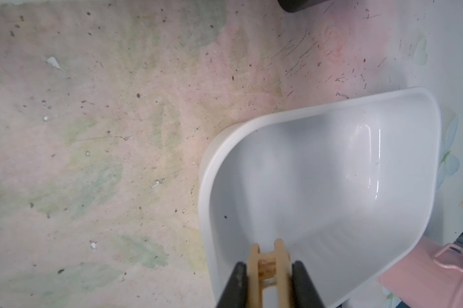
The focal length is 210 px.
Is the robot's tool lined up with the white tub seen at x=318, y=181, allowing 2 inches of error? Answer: no
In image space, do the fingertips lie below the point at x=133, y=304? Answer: no
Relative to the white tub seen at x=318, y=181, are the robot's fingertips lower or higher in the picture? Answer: lower
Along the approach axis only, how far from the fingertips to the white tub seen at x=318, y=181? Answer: 13.2 centimeters
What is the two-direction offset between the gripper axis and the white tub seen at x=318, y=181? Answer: right: 5.8 centimeters, down: 4.7 centimeters
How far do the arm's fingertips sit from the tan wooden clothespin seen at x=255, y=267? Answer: 1.4 centimeters
